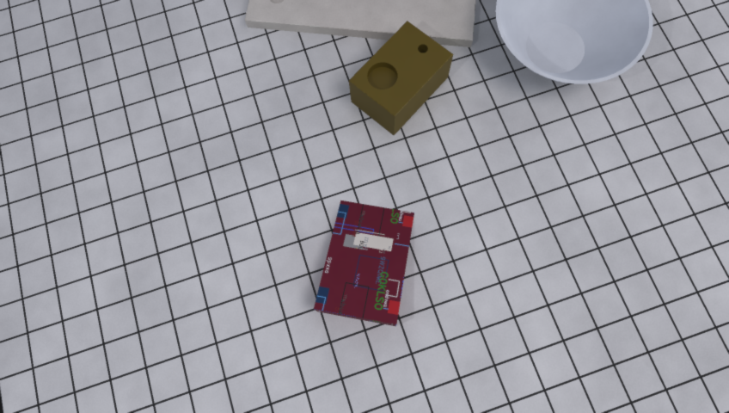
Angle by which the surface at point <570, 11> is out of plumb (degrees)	38
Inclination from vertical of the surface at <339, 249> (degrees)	74
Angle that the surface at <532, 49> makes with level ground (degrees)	0
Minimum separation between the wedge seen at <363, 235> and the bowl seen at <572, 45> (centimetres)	13.1
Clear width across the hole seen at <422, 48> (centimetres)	0.8
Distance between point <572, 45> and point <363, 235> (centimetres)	23.1
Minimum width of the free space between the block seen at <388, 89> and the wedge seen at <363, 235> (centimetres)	5.9
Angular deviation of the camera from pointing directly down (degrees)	16
